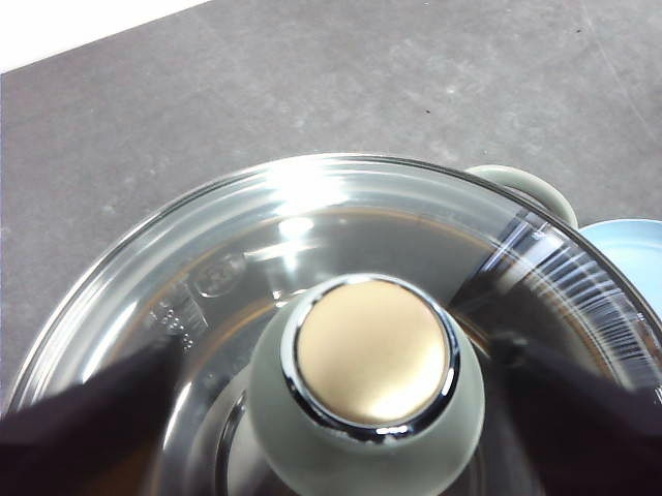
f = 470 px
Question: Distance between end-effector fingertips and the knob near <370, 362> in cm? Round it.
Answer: The fingertips are 2 centimeters from the knob near <370, 362>.

